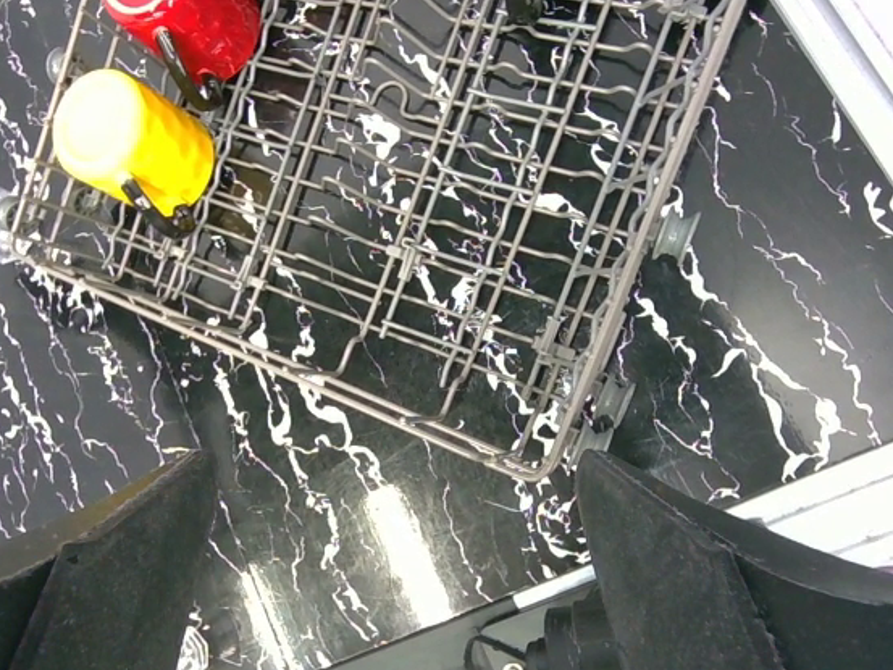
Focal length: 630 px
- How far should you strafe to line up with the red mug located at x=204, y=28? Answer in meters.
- Something like 0.143 meters left.
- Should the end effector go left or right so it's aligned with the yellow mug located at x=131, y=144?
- Left, I think.
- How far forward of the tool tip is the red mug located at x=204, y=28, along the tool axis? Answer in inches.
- Estimated 16.5 inches.
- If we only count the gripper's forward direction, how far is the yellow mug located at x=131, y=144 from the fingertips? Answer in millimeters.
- The yellow mug located at x=131, y=144: 333 millimeters.
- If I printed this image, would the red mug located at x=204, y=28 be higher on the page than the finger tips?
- Yes.
